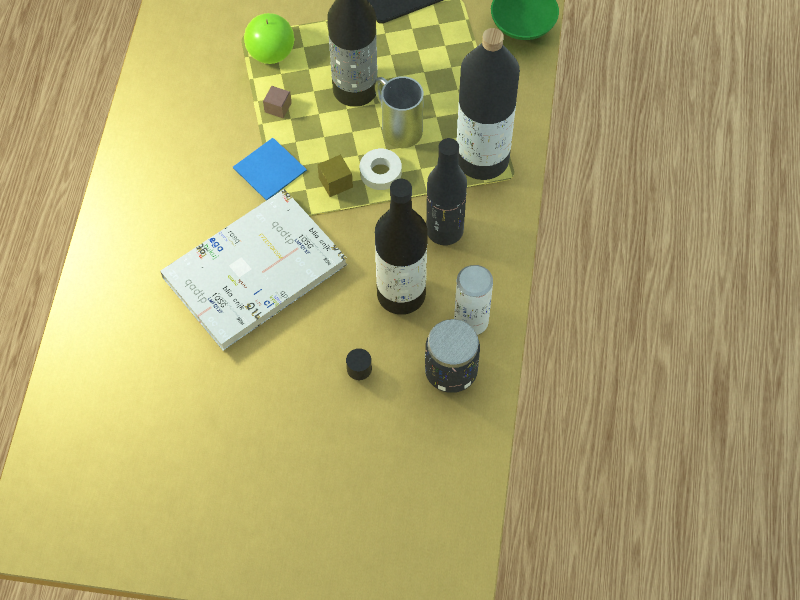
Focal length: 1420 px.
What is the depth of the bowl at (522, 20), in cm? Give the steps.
Real span ≈ 10.8 cm
Opposite edges: (493, 20), (556, 20)
Span in pixels = 556 - 493 = 63 px
Distance from the camera = focal length * real span / span in pixels = 1420 * 10.8 / 63 = 243.4 cm
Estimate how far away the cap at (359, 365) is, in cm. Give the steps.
Real span ≈ 4.6 cm
Opposite edges: (359, 348), (359, 379)
Span in pixels = 379 - 348 = 31 px
Distance from the camera = focal length * real span / span in pixels = 1420 * 4.6 / 31 = 210.7 cm
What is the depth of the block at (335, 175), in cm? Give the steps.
Real span ≈ 5.4 cm
Opposite edges: (328, 160), (342, 191)
Span in pixels = sqrt((342 - 328)^2 + (191 - 160)^2) = 34 px
Distance from the camera = focal length * real span / span in pixels = 1420 * 5.4 / 34 = 225.5 cm
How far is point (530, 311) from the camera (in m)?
3.005
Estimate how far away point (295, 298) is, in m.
2.197
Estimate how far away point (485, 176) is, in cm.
229.4
